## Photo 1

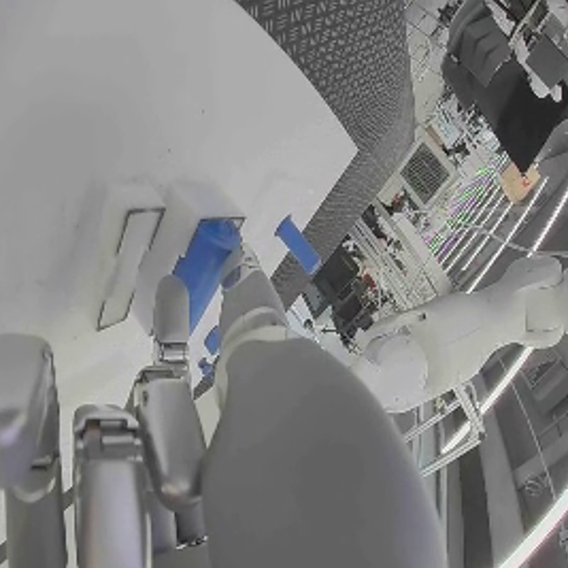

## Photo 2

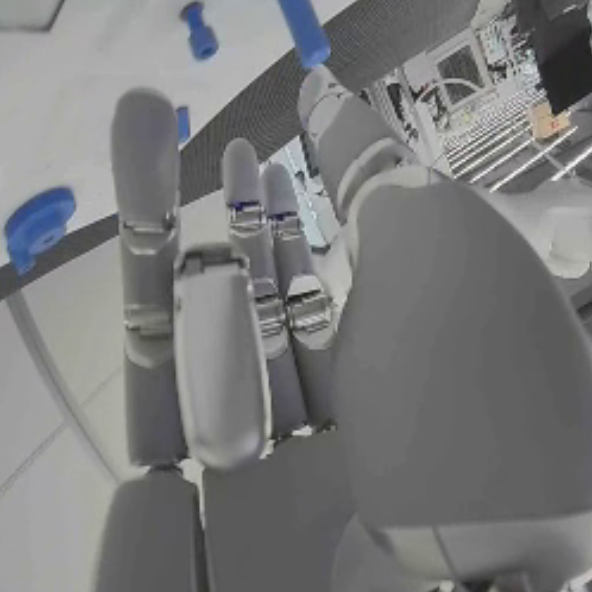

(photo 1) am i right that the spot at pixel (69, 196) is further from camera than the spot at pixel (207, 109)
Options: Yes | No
No

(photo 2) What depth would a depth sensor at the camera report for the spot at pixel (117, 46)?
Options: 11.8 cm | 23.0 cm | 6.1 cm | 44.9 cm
11.8 cm

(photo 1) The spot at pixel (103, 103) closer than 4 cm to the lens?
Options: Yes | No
No

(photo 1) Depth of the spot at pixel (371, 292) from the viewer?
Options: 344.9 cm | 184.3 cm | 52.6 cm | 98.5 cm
184.3 cm

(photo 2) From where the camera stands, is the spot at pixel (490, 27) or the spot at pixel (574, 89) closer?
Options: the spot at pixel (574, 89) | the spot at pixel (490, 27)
the spot at pixel (574, 89)

